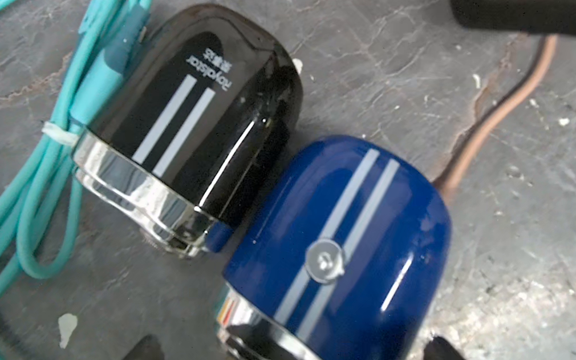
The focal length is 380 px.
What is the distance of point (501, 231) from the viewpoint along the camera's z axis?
13.9cm

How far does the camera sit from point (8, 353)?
141 millimetres

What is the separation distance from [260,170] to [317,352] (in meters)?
0.049

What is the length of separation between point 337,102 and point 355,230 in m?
0.057

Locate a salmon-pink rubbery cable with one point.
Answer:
(491, 117)

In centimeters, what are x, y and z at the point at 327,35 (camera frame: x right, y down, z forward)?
(1.6, -5.4, 14.5)

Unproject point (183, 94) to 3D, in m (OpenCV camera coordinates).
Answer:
(-0.031, -0.024, 0.111)

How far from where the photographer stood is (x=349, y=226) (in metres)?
0.103

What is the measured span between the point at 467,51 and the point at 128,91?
0.406 feet

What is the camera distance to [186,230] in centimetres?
10.9

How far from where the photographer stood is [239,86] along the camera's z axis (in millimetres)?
113

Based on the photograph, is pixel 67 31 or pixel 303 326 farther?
pixel 67 31

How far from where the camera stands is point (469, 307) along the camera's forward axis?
138 mm

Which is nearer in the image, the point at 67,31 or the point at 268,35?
the point at 268,35

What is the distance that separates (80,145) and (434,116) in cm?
12.0

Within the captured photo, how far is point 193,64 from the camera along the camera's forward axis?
11.3 cm

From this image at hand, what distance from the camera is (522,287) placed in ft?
0.454

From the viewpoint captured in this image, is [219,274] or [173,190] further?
[219,274]
